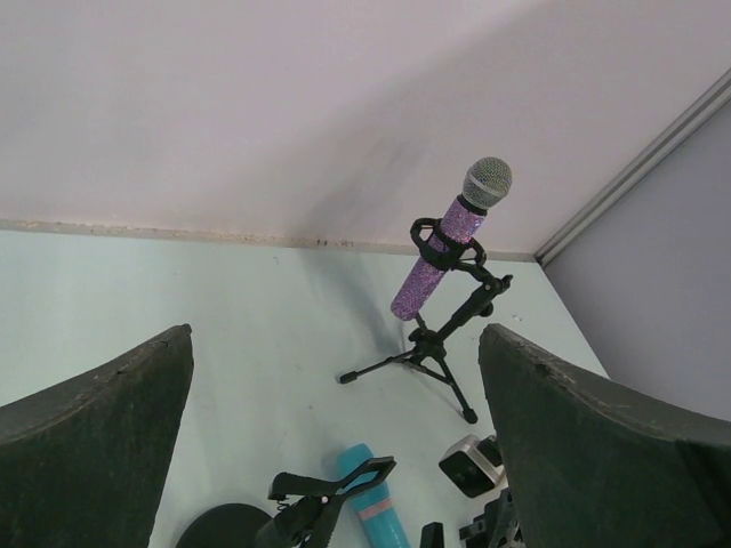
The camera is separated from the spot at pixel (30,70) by 43.6 centimetres.
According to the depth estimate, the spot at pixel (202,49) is 47.6 centimetres from the camera.
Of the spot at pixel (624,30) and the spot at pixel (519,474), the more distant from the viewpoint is the spot at pixel (624,30).
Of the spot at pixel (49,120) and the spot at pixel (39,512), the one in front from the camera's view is the spot at pixel (39,512).
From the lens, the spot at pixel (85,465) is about 8.3 centimetres away.
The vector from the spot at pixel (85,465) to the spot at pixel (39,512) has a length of 1.3 centimetres.
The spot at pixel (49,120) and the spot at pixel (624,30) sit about 68.6 centimetres from each other.
